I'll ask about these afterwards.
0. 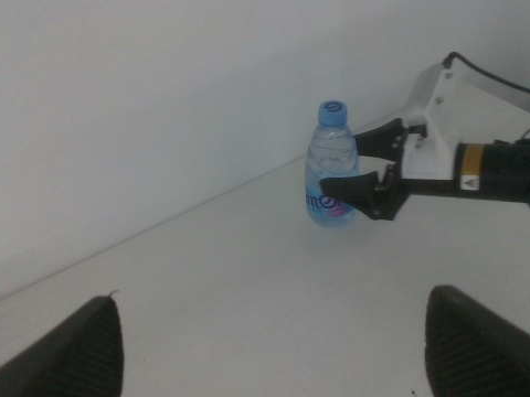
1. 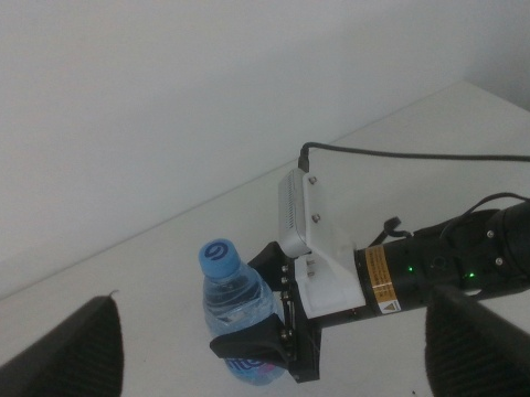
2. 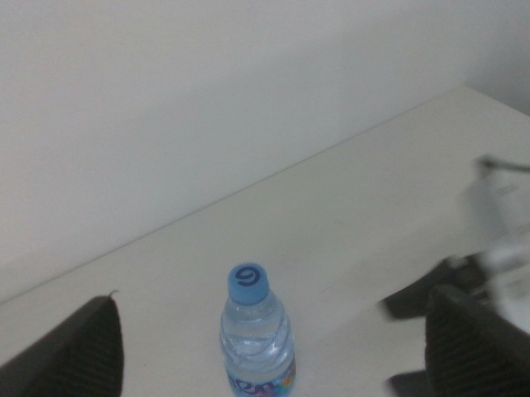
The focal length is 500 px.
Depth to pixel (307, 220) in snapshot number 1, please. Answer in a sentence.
From the lens, pixel (307, 220) in snapshot number 1 is about 35.2 centimetres away.

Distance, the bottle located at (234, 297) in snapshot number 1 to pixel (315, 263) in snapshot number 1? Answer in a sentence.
The segment joining the bottle located at (234, 297) in snapshot number 1 and pixel (315, 263) in snapshot number 1 has a length of 7.4 centimetres.

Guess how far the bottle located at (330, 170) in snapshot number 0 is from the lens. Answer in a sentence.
From where the picture was taken, the bottle located at (330, 170) in snapshot number 0 is about 57.4 centimetres away.

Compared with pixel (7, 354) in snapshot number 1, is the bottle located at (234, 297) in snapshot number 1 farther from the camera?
No

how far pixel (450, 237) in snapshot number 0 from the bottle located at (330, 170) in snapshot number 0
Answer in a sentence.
The straight-line distance between pixel (450, 237) in snapshot number 0 and the bottle located at (330, 170) in snapshot number 0 is 17.2 centimetres.

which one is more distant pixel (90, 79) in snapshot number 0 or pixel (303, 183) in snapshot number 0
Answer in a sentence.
When pixel (90, 79) in snapshot number 0 and pixel (303, 183) in snapshot number 0 are compared by camera distance, the farther is pixel (303, 183) in snapshot number 0.

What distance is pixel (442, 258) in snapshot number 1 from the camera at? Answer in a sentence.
Seen from the camera, pixel (442, 258) in snapshot number 1 lies at a depth of 35.8 centimetres.

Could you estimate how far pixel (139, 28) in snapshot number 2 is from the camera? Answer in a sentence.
Pixel (139, 28) in snapshot number 2 lies at roughly 50.8 centimetres from the camera.

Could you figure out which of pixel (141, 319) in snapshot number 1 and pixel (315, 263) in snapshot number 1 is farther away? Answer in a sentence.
Of pixel (141, 319) in snapshot number 1 and pixel (315, 263) in snapshot number 1, the one sitting further away is pixel (141, 319) in snapshot number 1.

